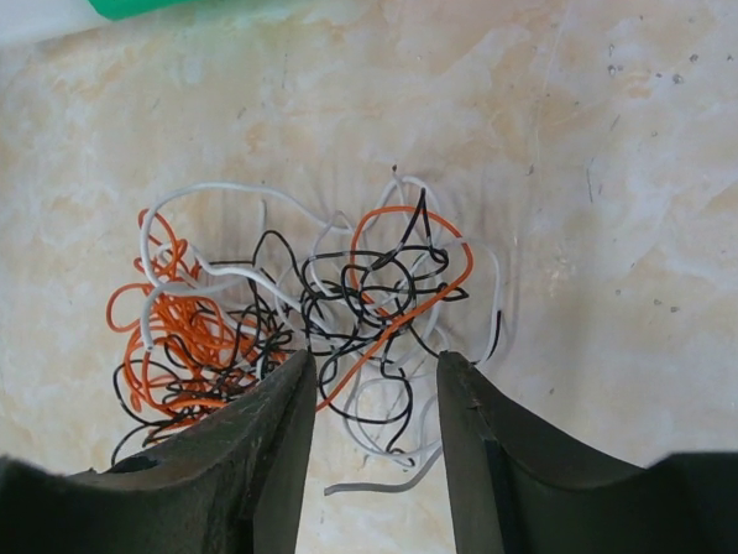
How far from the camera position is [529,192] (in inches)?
7.71

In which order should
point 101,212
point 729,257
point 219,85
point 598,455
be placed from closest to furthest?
1. point 598,455
2. point 729,257
3. point 219,85
4. point 101,212

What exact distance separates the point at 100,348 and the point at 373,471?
0.189 metres

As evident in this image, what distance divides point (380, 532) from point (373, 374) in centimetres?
6.9

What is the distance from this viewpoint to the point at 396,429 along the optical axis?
22.5 centimetres

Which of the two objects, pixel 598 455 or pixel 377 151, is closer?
pixel 598 455

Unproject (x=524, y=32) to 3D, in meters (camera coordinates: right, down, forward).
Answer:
(0.058, -0.090, 0.195)

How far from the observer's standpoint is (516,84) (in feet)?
0.648

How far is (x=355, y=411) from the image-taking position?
0.771ft

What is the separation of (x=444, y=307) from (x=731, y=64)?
12.6 centimetres

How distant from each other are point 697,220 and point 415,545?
0.167 metres

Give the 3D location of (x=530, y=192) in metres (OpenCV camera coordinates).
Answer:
(0.060, -0.031, 0.195)

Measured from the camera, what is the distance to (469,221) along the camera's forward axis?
207 mm

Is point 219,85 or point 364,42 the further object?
point 219,85

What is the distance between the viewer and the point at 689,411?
0.171 metres

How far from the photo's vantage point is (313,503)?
24.7 cm

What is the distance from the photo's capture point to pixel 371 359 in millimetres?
229

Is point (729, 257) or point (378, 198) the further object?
point (378, 198)

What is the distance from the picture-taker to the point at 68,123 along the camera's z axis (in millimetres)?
328

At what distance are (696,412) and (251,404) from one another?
0.489 feet

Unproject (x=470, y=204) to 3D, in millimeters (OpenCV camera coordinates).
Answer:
(40, -28, 207)

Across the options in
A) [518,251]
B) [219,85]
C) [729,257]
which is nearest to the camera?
[729,257]

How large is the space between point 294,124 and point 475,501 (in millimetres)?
201
